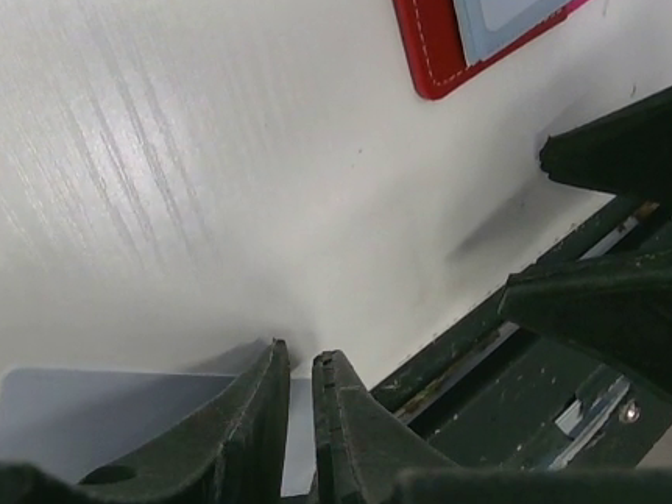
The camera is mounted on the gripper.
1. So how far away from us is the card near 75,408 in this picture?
About 12.1 cm.
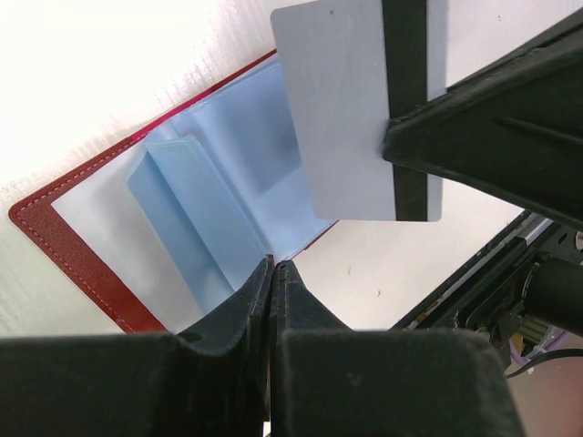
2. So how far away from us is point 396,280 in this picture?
About 26.7 cm.
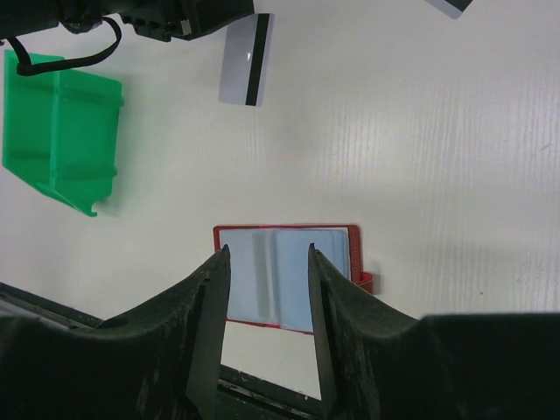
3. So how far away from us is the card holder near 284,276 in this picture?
About 32.8 cm.
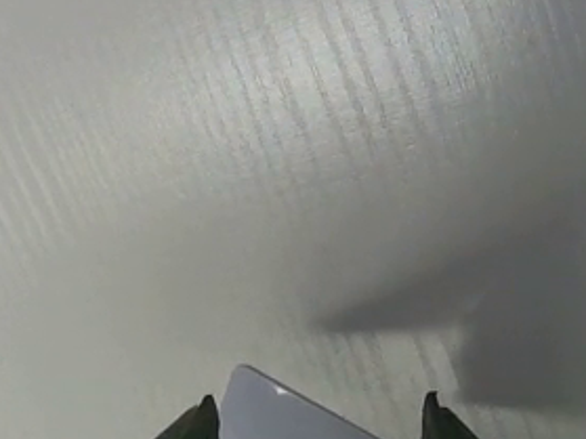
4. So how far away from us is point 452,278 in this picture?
About 14.6 cm.
